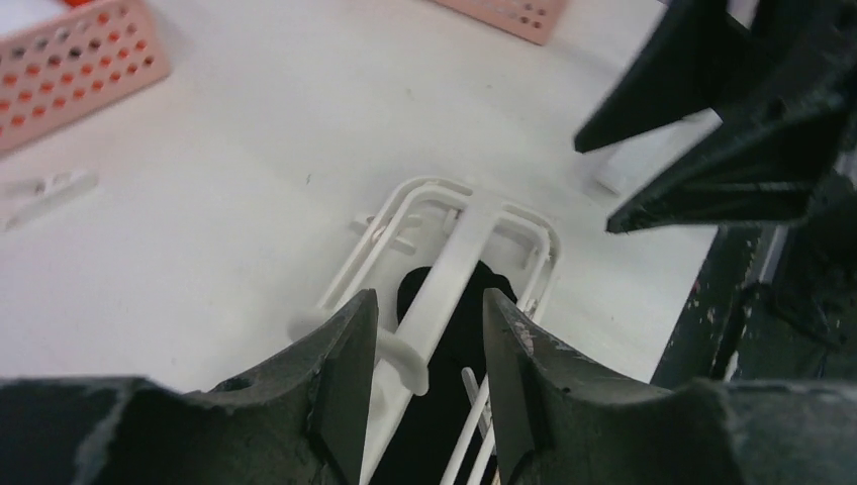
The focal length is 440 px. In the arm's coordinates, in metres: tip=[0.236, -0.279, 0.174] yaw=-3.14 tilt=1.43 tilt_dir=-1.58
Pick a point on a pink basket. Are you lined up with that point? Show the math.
Pink basket: pixel (79, 61)
Spot straight below the gripper: (411, 381)
Offset right in the image ≈ -0.260 m
Offset up in the image ≈ 0.230 m
Image right, in the arm's axes = (cos(yaw), sin(yaw)) = (cos(-3.14), sin(-3.14)) = (-1.000, -0.002)
Image up, in the arm's axes = (-sin(yaw), cos(yaw)) = (0.002, -1.000)
Move = offset right * image right + offset up * image up = -0.260 * (-1.000, -0.002) + 0.230 * (0.002, -1.000) = (0.260, -0.229) m
Goal = tip + move = (0.236, -0.279) + (0.260, -0.229) = (0.496, -0.508) m
Distance to move = sqrt(0.260^2 + (-0.229)^2) = 0.346 m
Lined up (within 0.02 m)? 0.346 >= 0.02, so no
